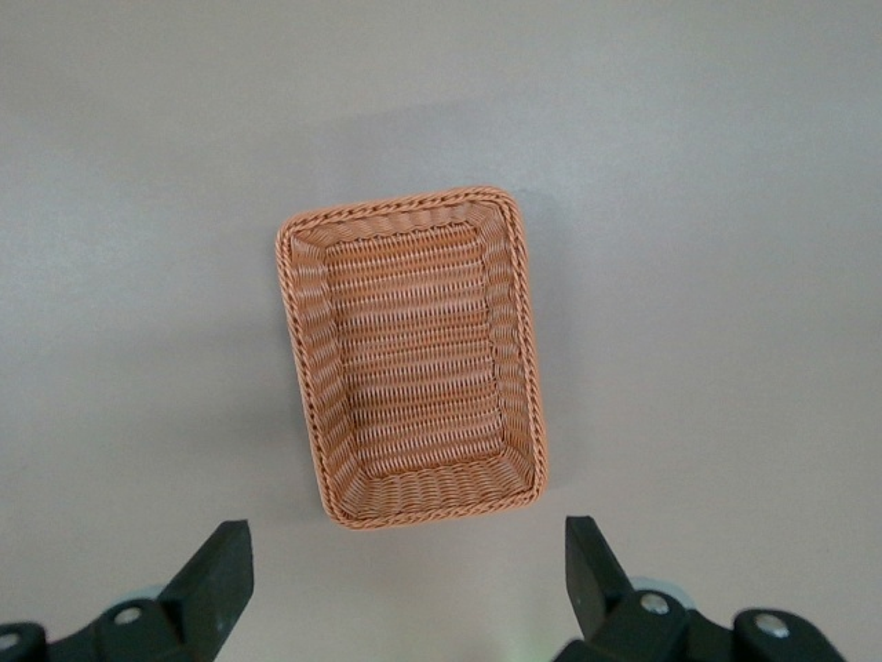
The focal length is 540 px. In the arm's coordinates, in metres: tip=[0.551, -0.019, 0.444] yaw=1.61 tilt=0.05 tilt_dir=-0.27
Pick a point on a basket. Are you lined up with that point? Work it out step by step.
Basket: pixel (405, 295)
Going straight down, the gripper lands at: (436, 323)
Offset right in the picture ≈ -0.033 m
Offset up in the picture ≈ 0.031 m
Picture right, in the arm's axes = (cos(yaw), sin(yaw)) = (cos(1.61), sin(1.61)) = (-0.039, 0.999)
Picture up, in the arm's axes = (-sin(yaw), cos(yaw)) = (-0.999, -0.039)
Move = offset right × picture right + offset up × picture up = -0.033 × (-0.039, 0.999) + 0.031 × (-0.999, -0.039) = (-0.030, -0.034) m
Target = tip + move = (0.551, -0.019) + (-0.030, -0.034) = (0.521, -0.053) m
Length of the move = √((-0.030)² + (-0.034)²) = 0.045 m
Lined up (within 0.02 m)? 0.045 ≥ 0.02, so no
